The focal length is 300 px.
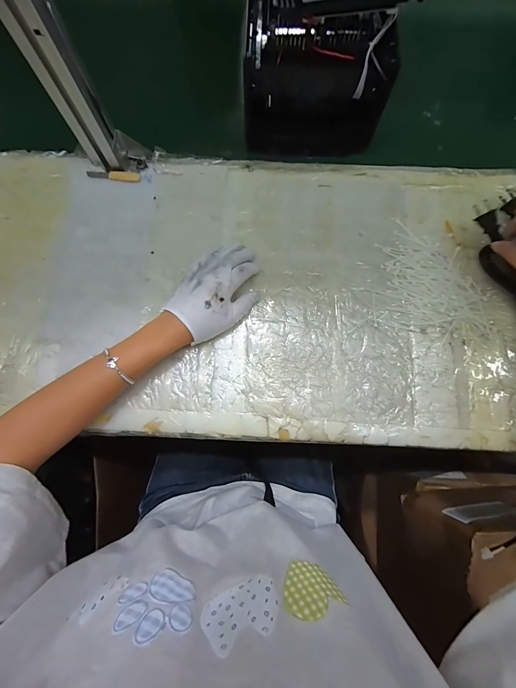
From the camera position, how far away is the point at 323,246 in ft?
1.484

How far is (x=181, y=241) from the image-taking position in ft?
1.486

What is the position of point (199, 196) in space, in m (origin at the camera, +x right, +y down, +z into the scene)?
(-0.089, -0.224, 0.465)

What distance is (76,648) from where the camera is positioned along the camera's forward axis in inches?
8.74

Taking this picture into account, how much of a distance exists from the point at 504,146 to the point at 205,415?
680 millimetres

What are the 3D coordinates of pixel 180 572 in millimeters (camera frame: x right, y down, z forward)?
(-69, 203, 271)

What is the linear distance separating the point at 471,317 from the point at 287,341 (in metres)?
0.258

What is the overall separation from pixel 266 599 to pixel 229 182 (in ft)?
1.672

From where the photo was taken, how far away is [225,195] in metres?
0.466

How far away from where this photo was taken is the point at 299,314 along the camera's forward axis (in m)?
0.429

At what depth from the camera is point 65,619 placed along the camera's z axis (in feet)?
0.852

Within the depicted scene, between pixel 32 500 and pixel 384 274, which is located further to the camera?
pixel 384 274

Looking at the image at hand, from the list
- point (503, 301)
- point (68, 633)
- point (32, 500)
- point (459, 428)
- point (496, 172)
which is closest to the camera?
point (68, 633)

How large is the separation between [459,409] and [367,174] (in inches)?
14.59

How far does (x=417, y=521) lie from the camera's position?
0.578 meters

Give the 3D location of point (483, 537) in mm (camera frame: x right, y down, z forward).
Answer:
(318, 272, 428)

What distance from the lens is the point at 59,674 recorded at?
0.675 ft

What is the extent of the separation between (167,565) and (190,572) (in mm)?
22

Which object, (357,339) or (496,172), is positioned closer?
(357,339)

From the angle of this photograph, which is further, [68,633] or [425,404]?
[425,404]

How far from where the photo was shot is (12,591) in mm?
254

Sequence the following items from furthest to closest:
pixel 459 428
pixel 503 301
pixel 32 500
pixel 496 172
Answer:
1. pixel 496 172
2. pixel 503 301
3. pixel 459 428
4. pixel 32 500

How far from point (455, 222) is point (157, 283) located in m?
0.451
